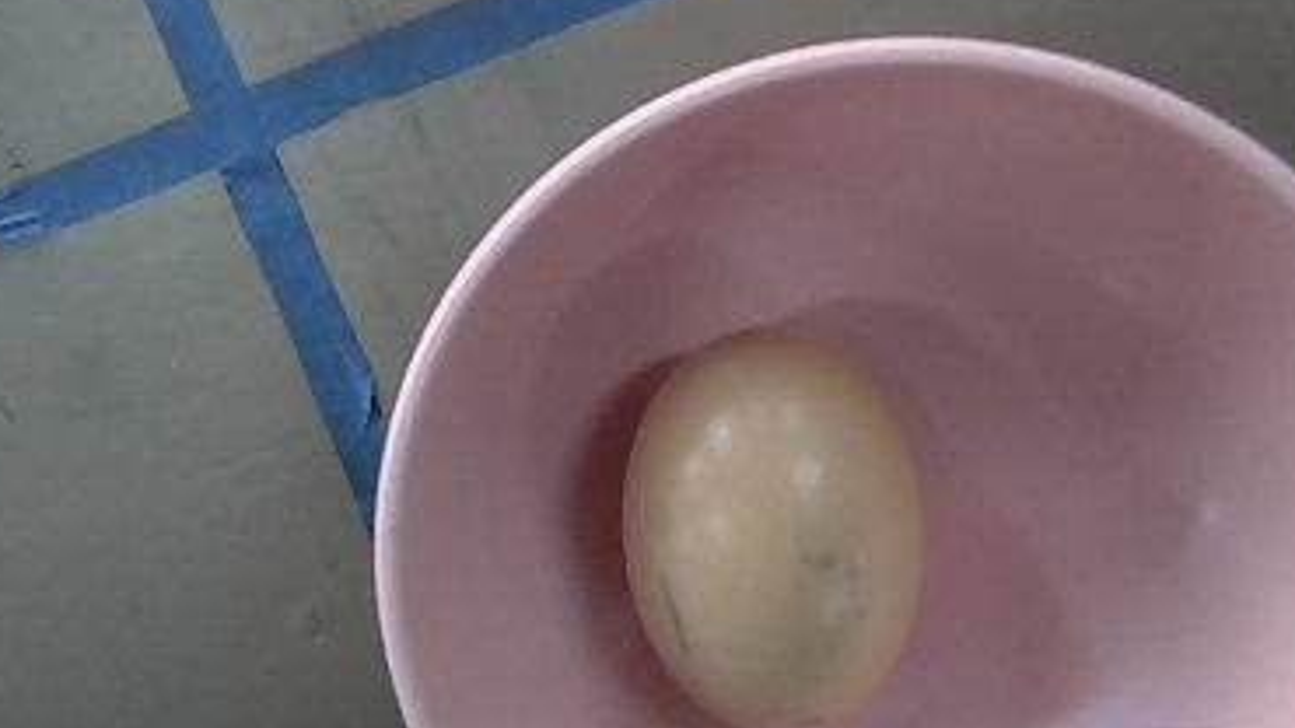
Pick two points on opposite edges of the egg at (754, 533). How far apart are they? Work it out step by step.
True size ~ 4.2 cm
Edges: (624, 533), (922, 533)
Size in pixels = 922 - 624 = 298 px
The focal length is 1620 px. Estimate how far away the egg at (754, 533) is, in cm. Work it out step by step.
Depth = focal length * true size / size in pixels = 1620 * 4.2 / 298 = 22.8 cm
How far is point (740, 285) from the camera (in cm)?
24.2
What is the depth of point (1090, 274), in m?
0.23
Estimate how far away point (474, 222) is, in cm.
25.8
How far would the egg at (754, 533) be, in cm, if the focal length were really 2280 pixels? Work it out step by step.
Depth = focal length * true size / size in pixels = 2280 * 4.2 / 298 = 32.1 cm
